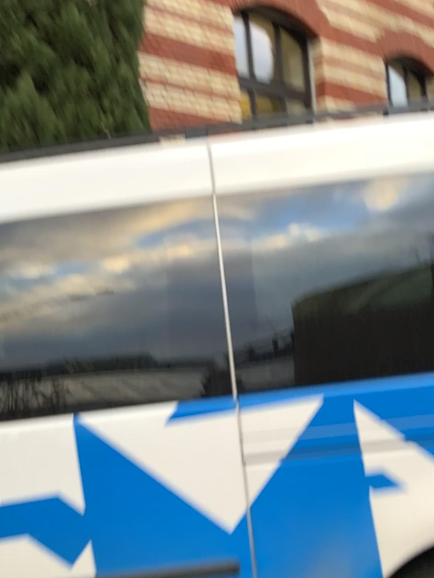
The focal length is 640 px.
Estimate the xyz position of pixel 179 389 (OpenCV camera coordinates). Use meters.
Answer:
(-0.10, 0.25, 1.59)

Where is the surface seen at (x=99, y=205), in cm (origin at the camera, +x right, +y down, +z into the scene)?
(-32, -23, 173)

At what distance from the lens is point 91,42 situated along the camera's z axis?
398 cm

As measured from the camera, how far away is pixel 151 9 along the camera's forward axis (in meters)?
4.35

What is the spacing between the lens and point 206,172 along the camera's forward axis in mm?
1768

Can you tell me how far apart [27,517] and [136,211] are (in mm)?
829

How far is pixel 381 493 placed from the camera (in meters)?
1.54

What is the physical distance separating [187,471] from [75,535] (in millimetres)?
315

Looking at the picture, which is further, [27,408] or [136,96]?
[136,96]

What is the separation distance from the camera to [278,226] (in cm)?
169

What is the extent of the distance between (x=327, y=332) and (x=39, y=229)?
32.1 inches

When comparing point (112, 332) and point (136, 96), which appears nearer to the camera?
point (112, 332)

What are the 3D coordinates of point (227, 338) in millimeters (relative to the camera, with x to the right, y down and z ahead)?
(26, 126, 1610)

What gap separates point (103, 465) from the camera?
1.57m

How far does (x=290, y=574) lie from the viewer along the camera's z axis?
1543 mm

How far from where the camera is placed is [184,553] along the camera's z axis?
5.07 ft

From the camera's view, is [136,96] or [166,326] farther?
[136,96]

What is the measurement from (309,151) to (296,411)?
28.7 inches

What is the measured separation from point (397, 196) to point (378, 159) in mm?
127

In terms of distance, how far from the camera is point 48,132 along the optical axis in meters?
3.88

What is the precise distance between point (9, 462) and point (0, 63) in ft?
10.1
